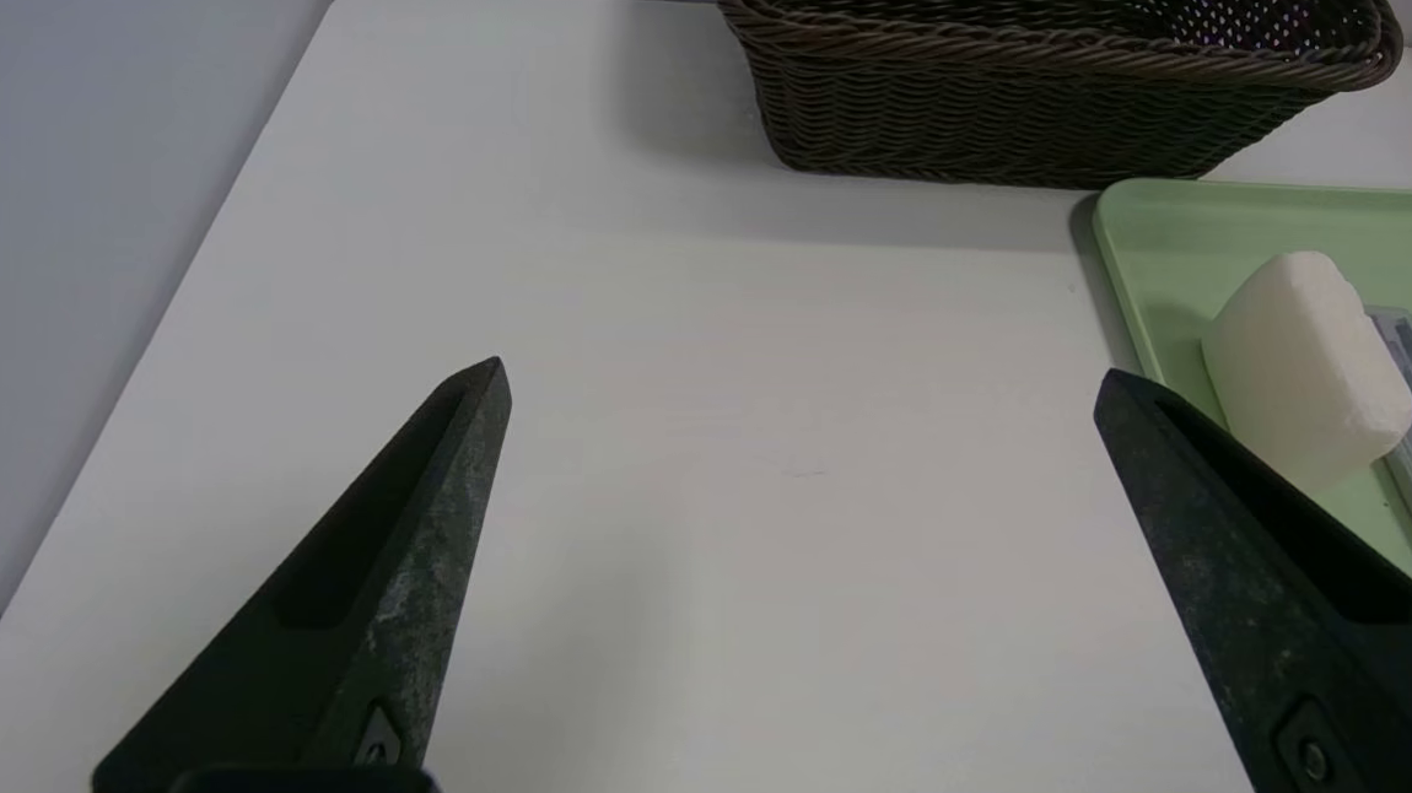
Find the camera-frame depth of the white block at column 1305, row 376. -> 290 millimetres
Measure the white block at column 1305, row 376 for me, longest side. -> 85 millimetres
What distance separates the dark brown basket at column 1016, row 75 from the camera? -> 329 millimetres
